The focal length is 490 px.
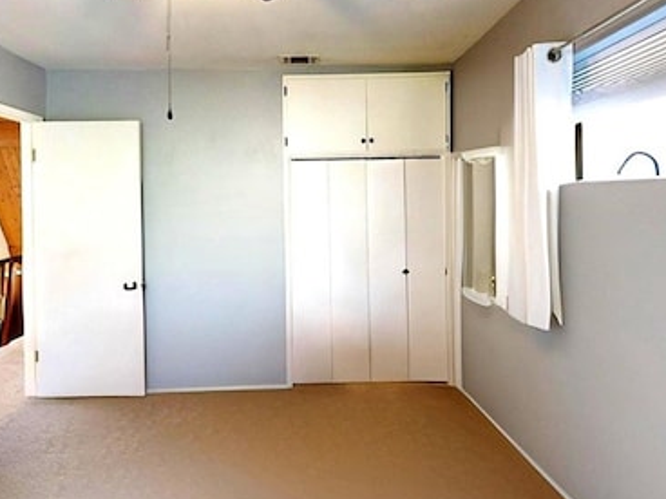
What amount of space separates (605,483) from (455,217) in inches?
82.9

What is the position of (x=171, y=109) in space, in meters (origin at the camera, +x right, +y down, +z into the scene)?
(-1.24, -1.06, 3.65)

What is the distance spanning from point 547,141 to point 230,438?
92.5 inches

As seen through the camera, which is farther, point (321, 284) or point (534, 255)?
point (321, 284)

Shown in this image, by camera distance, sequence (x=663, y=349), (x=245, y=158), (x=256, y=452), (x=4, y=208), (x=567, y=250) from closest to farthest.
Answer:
1. (x=663, y=349)
2. (x=567, y=250)
3. (x=256, y=452)
4. (x=245, y=158)
5. (x=4, y=208)

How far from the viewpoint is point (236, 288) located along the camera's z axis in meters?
3.75

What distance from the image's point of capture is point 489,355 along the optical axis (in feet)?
10.6

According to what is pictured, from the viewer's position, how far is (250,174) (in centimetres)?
374

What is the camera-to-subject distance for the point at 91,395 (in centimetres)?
355

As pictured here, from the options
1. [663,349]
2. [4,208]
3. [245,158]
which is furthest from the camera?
[4,208]

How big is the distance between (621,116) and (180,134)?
2.86 meters

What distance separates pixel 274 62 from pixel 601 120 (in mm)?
2254

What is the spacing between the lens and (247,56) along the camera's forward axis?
3419 millimetres

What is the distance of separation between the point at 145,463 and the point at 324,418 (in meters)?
1.15

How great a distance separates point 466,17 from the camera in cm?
287

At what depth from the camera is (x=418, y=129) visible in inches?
149

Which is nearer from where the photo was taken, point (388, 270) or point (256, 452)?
point (256, 452)

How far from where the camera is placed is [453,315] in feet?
12.6

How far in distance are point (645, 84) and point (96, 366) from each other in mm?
3681

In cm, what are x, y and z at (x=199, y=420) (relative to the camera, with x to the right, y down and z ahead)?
(-89, 113, 318)

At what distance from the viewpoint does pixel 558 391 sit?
2366 millimetres

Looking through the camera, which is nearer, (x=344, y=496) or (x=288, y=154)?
(x=344, y=496)

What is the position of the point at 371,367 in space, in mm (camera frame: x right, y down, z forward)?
(296, 936, 3871)
